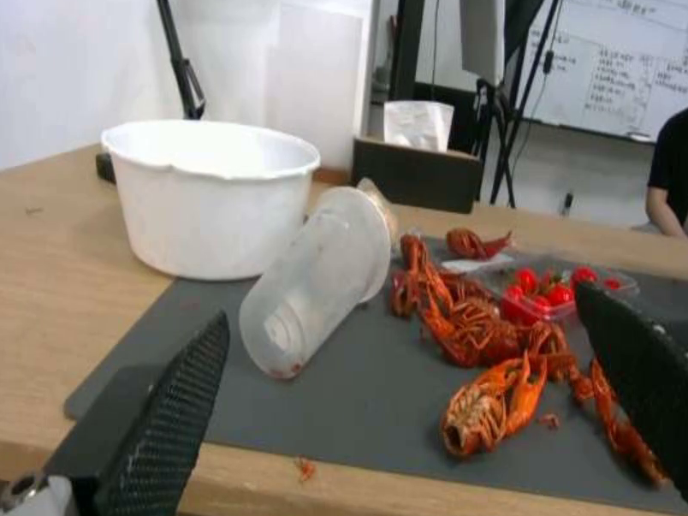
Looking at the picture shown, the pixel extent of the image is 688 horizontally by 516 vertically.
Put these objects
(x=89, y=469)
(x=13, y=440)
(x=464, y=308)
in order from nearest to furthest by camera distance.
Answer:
1. (x=89, y=469)
2. (x=13, y=440)
3. (x=464, y=308)

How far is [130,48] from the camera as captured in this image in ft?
2.66

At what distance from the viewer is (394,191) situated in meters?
0.75

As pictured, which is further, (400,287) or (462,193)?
(462,193)

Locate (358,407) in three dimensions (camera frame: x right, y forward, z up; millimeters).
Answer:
(11, 302, -83)

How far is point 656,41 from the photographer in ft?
7.72

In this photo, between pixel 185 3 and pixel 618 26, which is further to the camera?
pixel 618 26

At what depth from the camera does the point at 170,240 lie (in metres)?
0.41

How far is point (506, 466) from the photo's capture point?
26.6 cm

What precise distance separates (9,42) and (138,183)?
0.67 m

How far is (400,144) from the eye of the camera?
0.77 m

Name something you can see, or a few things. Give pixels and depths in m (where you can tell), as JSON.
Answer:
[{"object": "clear plastic cup", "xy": [323, 278]}, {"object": "white round plastic bowl", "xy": [207, 196], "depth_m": 0.385}]

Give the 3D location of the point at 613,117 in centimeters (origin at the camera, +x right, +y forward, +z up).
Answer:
(166.3, 247.0, 64.9)

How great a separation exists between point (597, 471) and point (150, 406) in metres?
0.30

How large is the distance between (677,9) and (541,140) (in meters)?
0.89

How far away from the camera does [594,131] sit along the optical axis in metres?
2.50

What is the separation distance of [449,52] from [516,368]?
2533 mm

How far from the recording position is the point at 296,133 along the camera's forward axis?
820mm
